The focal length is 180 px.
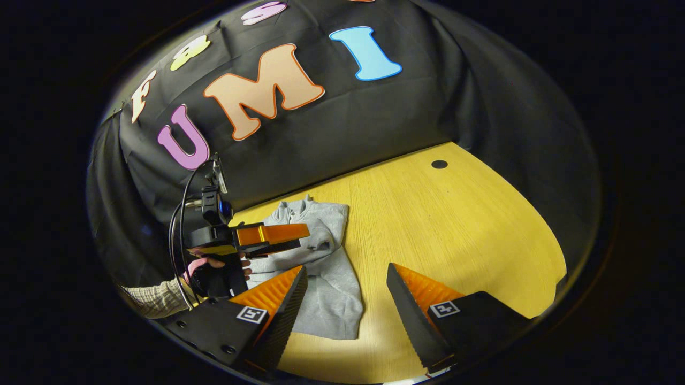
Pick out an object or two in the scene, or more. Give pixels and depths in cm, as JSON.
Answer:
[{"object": "garment", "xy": [326, 267], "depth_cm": 32.3}, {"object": "tabletop", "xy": [439, 164], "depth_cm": 48.0}]

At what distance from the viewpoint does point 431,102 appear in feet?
1.676

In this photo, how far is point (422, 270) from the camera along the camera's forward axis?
260mm

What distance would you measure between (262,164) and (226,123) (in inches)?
9.78

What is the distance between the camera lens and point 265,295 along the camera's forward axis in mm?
88

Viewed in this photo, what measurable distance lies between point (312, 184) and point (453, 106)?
0.734 meters

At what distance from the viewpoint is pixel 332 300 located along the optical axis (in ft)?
0.885

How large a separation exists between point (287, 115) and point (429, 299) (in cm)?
64.2

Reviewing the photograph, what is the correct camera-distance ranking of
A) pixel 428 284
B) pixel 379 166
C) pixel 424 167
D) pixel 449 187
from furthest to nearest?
pixel 379 166
pixel 424 167
pixel 449 187
pixel 428 284

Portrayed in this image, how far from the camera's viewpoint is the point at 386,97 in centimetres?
49.9

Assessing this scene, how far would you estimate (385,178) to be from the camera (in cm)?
53.5

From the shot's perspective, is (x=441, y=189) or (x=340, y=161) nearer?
(x=441, y=189)

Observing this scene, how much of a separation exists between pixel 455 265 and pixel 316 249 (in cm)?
28.8

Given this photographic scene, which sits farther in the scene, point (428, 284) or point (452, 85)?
point (452, 85)

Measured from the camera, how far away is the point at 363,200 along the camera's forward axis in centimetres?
49.0

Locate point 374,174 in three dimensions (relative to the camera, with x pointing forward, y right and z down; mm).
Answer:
(583, 110, -88)

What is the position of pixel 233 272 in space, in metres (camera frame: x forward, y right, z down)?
(0.198, -0.167, 0.130)

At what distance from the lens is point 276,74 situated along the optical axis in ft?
1.355
